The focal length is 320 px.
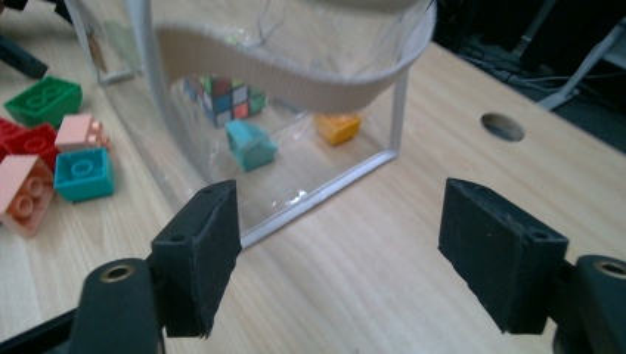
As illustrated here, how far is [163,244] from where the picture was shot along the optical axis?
0.065 meters

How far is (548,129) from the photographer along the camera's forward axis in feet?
1.213

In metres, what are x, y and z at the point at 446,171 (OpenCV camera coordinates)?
(0.128, -0.006, 0.304)

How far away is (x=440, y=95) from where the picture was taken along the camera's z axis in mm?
388

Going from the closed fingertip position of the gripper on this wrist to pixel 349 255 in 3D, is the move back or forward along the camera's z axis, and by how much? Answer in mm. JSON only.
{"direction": "forward", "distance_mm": 123}

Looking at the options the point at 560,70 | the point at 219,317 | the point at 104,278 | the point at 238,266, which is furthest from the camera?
the point at 560,70

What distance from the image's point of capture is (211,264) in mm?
76

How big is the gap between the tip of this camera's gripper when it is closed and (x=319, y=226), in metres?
0.140

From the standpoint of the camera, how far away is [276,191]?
0.873ft

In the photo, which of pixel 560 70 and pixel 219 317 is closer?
pixel 219 317

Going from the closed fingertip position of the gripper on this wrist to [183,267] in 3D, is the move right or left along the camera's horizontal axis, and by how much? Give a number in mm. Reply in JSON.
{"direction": "left", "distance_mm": 35}

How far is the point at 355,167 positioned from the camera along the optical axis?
0.284 meters

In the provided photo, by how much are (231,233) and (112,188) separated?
198 millimetres

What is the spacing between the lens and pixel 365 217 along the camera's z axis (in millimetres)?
260

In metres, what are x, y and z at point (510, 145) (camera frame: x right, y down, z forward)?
(0.213, -0.035, 0.342)

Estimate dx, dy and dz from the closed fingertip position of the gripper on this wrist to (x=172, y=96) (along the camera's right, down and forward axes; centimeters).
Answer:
(-5.8, -3.7, 0.1)

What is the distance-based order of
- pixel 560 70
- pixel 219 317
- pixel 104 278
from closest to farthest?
pixel 104 278
pixel 219 317
pixel 560 70

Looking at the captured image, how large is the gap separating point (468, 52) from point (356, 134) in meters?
1.926

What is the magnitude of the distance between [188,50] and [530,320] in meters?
0.121

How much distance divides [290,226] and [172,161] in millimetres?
118

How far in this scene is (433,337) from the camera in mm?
206

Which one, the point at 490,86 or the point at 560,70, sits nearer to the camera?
the point at 490,86

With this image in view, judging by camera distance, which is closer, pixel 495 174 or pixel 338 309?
pixel 338 309

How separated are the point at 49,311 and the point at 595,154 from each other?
50.6cm

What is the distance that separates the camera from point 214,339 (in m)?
0.190

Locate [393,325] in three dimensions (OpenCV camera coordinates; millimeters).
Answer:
(53, 96, 207)

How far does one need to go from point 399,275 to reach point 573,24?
209.6 cm
